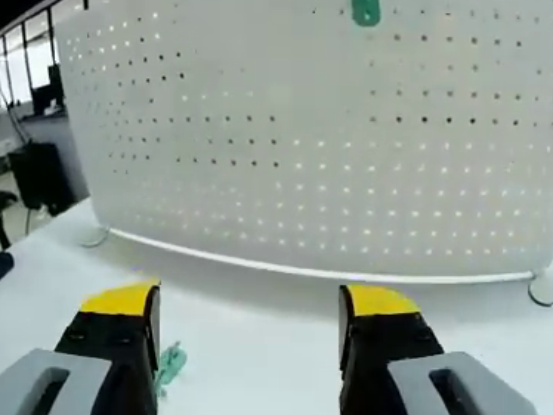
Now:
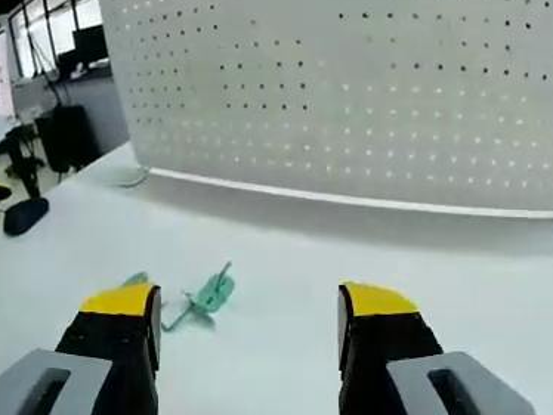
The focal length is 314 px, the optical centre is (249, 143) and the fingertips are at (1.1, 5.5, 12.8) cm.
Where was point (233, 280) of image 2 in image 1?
[186, 353]
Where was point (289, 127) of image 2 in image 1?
[253, 189]
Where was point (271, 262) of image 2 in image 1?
[228, 334]
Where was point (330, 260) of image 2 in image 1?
[290, 334]
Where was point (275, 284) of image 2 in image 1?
[231, 357]
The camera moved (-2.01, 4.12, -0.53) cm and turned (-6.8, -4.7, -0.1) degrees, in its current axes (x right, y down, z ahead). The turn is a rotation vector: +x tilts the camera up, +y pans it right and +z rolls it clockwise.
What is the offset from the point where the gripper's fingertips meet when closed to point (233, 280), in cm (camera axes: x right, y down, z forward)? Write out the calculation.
Same point in image 1: (186, 353)
Lens distortion: too large to triangulate
Depth by eye ≈ 29.0 cm
Right of the camera ≈ -1.5 cm
Down from the camera ≈ 13.7 cm
Offset = (right, down, depth) - fingertips = (-1.5, 13.7, 29.0) - (1.1, 5.5, 12.8) = (-2.6, 8.2, 16.2) cm
Between the fingers? no
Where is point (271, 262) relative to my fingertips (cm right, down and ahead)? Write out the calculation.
Same point in image 1: (228, 334)
Lens distortion: too large to triangulate
Depth by eye ≈ 31.1 cm
Right of the camera ≈ 2.3 cm
Down from the camera ≈ 12.5 cm
Offset = (right, down, depth) - fingertips = (2.3, 12.5, 31.1) - (1.1, 5.5, 12.8) = (1.2, 7.0, 18.3) cm
Between the fingers? no
